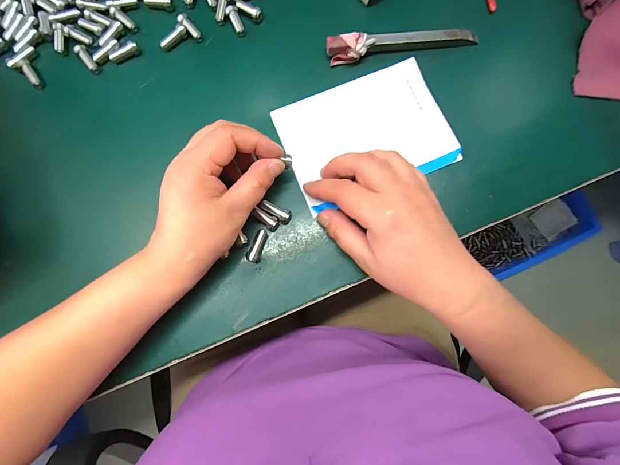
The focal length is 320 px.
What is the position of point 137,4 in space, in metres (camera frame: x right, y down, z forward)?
(-0.162, -0.215, 0.306)

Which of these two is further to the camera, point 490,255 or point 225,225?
point 490,255

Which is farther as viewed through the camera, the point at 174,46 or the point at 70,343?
the point at 174,46

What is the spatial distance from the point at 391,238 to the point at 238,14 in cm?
25.4

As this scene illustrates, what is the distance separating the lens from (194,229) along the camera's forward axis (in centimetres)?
21.6

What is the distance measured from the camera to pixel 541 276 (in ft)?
5.621

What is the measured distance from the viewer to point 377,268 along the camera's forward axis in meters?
0.235

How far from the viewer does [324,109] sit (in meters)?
0.295

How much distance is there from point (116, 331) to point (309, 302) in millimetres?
138

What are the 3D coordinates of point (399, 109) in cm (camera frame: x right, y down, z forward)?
(8.1, -11.2, 29.5)

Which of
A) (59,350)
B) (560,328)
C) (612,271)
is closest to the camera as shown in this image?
(59,350)

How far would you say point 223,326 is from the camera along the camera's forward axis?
262 millimetres

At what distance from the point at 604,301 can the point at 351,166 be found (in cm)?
180.5

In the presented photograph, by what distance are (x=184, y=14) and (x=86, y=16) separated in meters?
0.091

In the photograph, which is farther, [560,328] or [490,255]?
[560,328]

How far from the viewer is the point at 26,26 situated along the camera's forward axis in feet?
0.976

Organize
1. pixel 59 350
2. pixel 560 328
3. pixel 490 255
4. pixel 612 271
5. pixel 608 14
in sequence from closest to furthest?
pixel 59 350, pixel 608 14, pixel 490 255, pixel 612 271, pixel 560 328

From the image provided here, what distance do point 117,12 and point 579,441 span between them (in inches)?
19.55

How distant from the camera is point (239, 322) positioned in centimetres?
26.2

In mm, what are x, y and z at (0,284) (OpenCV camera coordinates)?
(-265, 44, 278)

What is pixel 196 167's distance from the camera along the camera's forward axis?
8.30 inches

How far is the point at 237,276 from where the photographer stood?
269 millimetres

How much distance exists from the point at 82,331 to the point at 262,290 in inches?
4.83
